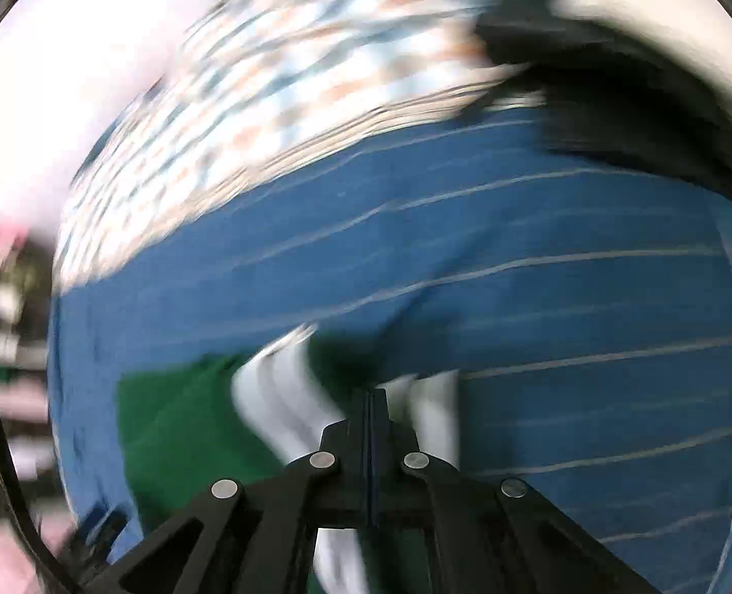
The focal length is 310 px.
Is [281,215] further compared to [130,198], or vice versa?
[130,198]

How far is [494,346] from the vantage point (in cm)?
20.1

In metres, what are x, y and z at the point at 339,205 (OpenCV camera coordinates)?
(-0.024, -0.085, 0.282)

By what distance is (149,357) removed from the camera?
0.38 metres

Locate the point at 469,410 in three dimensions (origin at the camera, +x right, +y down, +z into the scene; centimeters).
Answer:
(7.1, 7.7, 19.8)

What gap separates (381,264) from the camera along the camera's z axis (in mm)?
248

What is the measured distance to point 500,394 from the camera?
194 mm

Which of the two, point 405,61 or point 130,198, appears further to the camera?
point 130,198

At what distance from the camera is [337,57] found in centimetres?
31.9

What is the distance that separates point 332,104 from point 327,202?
0.444 feet

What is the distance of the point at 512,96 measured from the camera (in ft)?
0.76

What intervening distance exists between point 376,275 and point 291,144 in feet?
0.67

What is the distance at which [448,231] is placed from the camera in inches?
9.18

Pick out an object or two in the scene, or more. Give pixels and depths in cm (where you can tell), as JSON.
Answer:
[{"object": "green garment", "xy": [176, 428]}, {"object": "blue cloth", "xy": [573, 276]}, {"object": "checked cloth", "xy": [278, 83], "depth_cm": 36.0}]

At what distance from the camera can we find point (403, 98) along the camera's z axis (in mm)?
277

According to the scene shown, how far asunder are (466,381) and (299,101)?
0.36 metres

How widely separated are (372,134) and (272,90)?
0.683 feet

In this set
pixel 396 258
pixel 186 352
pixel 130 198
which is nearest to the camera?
pixel 396 258
